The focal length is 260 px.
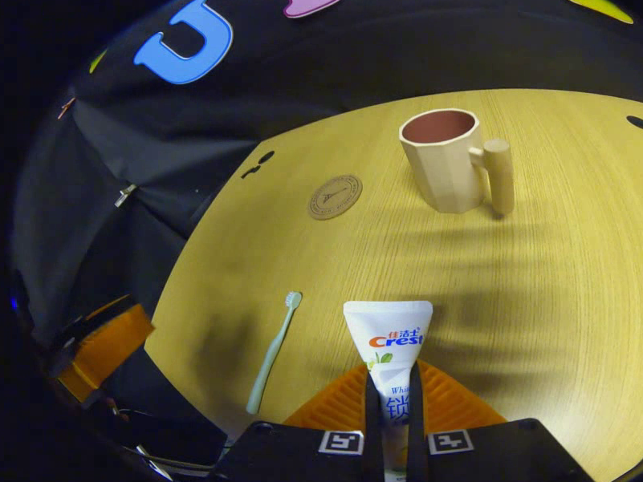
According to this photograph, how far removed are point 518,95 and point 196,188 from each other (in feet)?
3.483

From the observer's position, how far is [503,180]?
0.551ft

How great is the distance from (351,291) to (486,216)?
0.168 m

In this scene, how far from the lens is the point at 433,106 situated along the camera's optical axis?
1.346ft

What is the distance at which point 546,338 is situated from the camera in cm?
12.9

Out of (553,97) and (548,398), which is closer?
(548,398)

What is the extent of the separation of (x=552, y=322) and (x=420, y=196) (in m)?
0.218

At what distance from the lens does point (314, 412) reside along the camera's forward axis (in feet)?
0.276

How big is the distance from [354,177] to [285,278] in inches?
7.87

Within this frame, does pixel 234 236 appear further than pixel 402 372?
Yes

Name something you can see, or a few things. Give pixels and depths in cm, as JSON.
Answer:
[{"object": "cup", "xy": [446, 159], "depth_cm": 19.7}, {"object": "coaster", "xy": [335, 196], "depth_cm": 38.7}, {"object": "toothbrush", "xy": [273, 350], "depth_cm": 27.3}]

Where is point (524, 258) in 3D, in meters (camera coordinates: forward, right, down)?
(0.178, 0.177, 0.017)

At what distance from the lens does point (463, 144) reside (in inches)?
7.12

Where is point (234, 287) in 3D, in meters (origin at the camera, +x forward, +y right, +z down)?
(0.397, -0.143, 0.081)

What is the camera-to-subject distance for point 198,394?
0.309 metres

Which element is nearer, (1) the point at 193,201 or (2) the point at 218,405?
(2) the point at 218,405

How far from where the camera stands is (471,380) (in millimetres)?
149

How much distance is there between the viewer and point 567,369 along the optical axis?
0.103 metres
